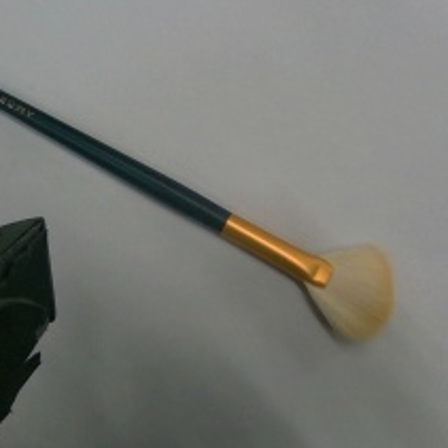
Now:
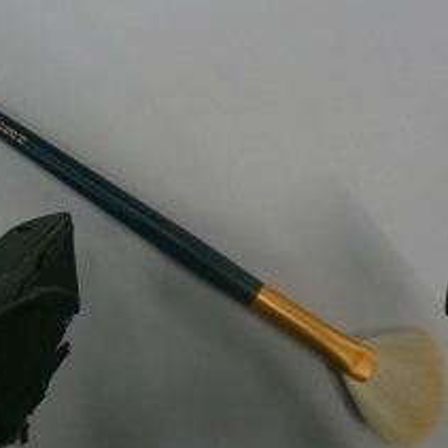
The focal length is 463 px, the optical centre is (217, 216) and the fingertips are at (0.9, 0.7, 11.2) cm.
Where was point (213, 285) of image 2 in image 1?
[191, 218]
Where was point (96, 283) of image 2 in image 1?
[99, 234]
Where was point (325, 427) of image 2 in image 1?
[296, 333]
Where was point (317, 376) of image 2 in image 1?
[286, 291]
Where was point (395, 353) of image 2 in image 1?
[349, 263]
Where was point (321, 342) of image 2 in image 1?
[284, 257]
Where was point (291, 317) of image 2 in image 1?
[258, 238]
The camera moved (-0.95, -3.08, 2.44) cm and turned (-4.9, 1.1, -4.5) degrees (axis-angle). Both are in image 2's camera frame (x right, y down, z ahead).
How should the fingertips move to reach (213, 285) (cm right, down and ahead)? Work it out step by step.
Match in image 1: (191, 218)
Lens distortion: small
With the camera's turn undone = (191, 218) rotated by (4.9, -1.1, 4.5) degrees = (183, 176)
Disparity in y = 176 - 285 = -109 px
Pixels from centre = 176 - 216 = -40 px
Depth = (focal length * move down - pixels from centre * move ahead) / disparity = (463 * (-3.08) - (-40) * 2.44) / (-109) = (-1426.04 - (-97.6)) / (-109) = -1328.44 / (-109) = 12.2 cm
Right of the camera = (x - centre x) * depth / focal length = (213 - 217) * 12.2 / 463 = -0.1 cm
Down from the camera = (y - centre y) * depth / focal length = (285 - 216) * 12.2 / 463 = 1.8 cm
From the fingertips = (right, down, depth) - fingertips = (-0.1, 1.8, 12.2) - (0.9, 0.7, 11.2) = (-1.0, 1.1, 1.0) cm
Between the fingers? maybe
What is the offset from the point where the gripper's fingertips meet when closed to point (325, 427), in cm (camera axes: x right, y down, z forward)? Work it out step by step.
Match in image 1: (296, 333)
Lens distortion: small
With the camera's turn undone = (296, 333) rotated by (4.9, -1.1, 4.5) degrees = (278, 297)
Disparity in y = 297 - 427 = -130 px
Pixels from centre = 297 - 216 = 81 px
Depth = (focal length * move down - pixels from centre * move ahead) / disparity = (463 * (-3.08) - 81 * 2.44) / (-130) = (-1426.04 - 197.64) / (-130) = -1623.68 / (-130) = 12.5 cm
Right of the camera = (x - centre x) * depth / focal length = (325 - 217) * 12.5 / 463 = 2.9 cm
Down from the camera = (y - centre y) * depth / focal length = (427 - 216) * 12.5 / 463 = 5.7 cm
From the fingertips = (right, down, depth) - fingertips = (2.9, 5.7, 12.5) - (0.9, 0.7, 11.2) = (2.0, 5.0, 1.3) cm
Between the fingers? no
